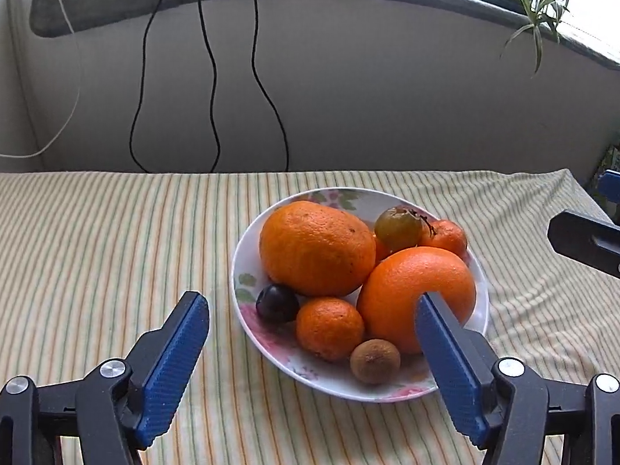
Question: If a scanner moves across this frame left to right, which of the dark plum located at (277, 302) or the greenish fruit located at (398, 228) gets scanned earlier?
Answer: The dark plum.

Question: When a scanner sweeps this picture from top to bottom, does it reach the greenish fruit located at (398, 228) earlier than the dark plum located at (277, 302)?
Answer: Yes.

